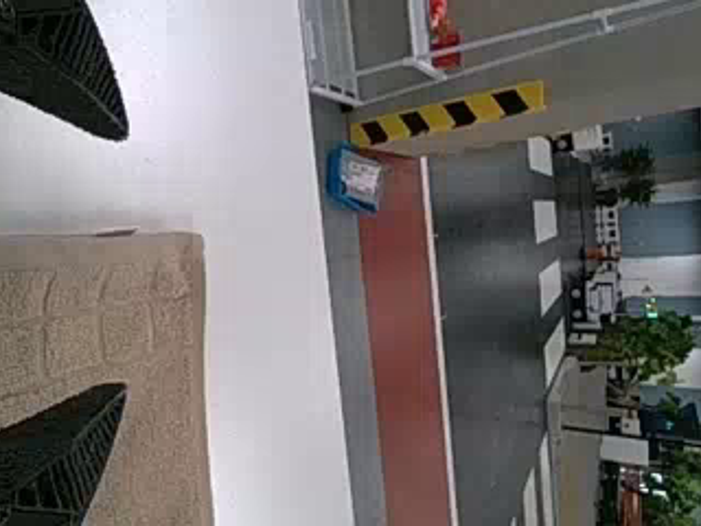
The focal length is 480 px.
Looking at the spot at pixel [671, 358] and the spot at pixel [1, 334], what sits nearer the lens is the spot at pixel [1, 334].
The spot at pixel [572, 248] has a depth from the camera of 9.11 m.
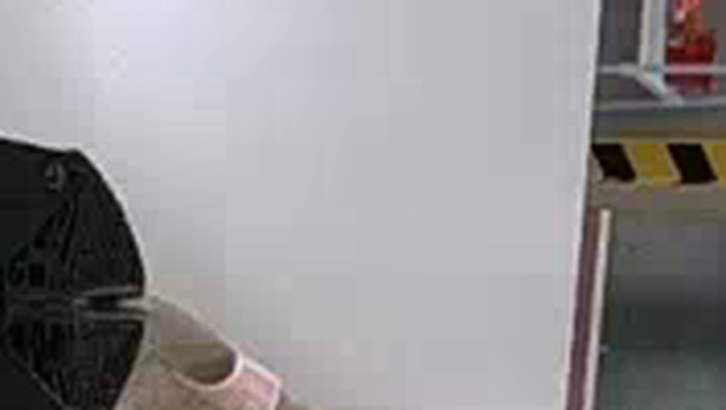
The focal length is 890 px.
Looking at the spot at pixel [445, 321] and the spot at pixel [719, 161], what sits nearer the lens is the spot at pixel [445, 321].
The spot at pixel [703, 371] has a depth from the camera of 4.51 m.
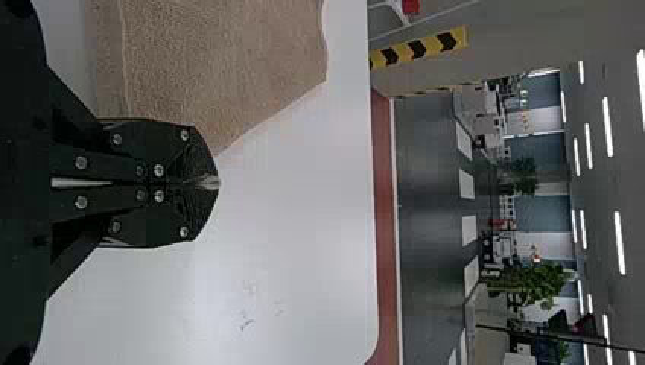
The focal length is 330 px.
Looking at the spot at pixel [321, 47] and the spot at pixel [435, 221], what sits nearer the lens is the spot at pixel [321, 47].
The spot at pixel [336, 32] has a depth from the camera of 0.53 m.
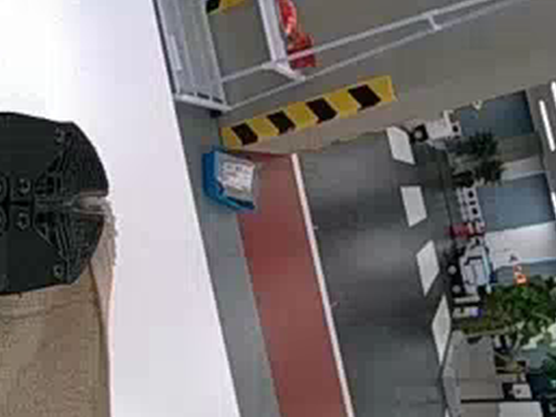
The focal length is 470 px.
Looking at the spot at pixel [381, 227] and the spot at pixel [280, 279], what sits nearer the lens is the spot at pixel [280, 279].
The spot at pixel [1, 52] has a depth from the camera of 0.29 m.
